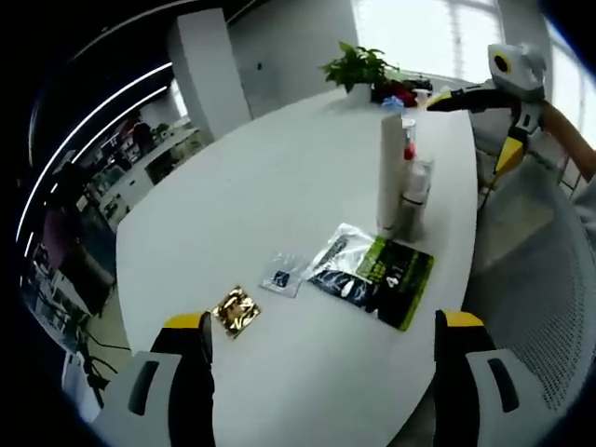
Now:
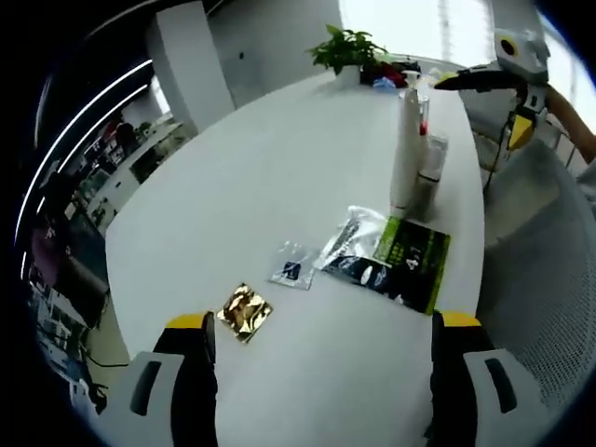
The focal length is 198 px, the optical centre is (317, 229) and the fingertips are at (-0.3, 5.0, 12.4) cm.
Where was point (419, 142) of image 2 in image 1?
[402, 167]
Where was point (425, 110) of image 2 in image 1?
[411, 134]
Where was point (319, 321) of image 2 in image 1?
[301, 326]
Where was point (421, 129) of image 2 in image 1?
[406, 154]
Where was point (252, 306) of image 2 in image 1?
[244, 307]
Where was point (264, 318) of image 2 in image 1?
[252, 318]
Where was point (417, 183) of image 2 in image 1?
[401, 206]
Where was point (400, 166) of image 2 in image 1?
[384, 189]
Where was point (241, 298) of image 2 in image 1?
[235, 299]
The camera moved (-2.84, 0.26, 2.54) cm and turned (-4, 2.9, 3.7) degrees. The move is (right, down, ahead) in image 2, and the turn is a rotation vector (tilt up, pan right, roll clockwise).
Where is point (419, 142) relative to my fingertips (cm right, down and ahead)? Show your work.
Match in image 1: (402, 167)
Lens distortion: too large to triangulate
Estimated depth ≈ 18.0 cm
Right of the camera ≈ 11.1 cm
Down from the camera ≈ -9.4 cm
Offset = (right, down, depth) − fingertips = (11.1, -9.4, 18.0) − (-0.3, 5.0, 12.4) = (11.4, -14.4, 5.6) cm
If I closed now, would that point be between the fingertips? no
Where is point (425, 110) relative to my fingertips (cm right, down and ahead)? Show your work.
Match in image 1: (411, 134)
Lens distortion: too large to triangulate
Estimated depth ≈ 17.9 cm
Right of the camera ≈ 12.9 cm
Down from the camera ≈ -14.3 cm
Offset = (right, down, depth) − fingertips = (12.9, -14.3, 17.9) − (-0.3, 5.0, 12.4) = (13.2, -19.3, 5.5) cm
If I closed now, would that point be between the fingertips? no
